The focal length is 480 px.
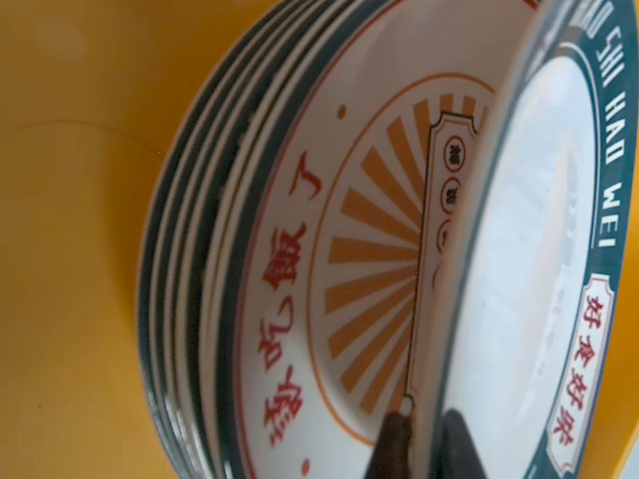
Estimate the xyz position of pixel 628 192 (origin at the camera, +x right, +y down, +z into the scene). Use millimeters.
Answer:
(129, -17, 180)

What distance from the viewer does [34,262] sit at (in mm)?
127

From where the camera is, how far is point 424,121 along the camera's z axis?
13.2 cm

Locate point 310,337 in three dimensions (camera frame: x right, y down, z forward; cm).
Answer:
(-0.1, 2.1, 12.3)

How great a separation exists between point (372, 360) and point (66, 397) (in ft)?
0.24

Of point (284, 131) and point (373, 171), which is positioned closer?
point (284, 131)

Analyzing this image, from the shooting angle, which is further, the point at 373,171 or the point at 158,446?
the point at 158,446

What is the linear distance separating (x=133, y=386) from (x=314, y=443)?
0.05 m

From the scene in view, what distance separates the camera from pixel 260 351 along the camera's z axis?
0.11m

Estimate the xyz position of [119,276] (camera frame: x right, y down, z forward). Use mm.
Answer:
(-48, 7, 138)

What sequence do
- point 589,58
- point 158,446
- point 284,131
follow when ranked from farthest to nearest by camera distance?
point 158,446 > point 589,58 > point 284,131

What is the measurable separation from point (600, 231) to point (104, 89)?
17.5 cm

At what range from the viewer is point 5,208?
0.398 feet

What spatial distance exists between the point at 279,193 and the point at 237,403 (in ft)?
0.13

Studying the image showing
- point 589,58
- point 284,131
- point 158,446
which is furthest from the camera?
point 158,446

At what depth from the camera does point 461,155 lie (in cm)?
15.0

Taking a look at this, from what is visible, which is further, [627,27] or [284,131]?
[627,27]

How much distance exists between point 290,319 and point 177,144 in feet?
0.15

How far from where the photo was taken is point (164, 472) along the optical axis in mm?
156

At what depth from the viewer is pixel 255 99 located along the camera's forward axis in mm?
102

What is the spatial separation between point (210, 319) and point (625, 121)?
0.517ft

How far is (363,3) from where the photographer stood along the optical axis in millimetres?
101

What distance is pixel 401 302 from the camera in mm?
145
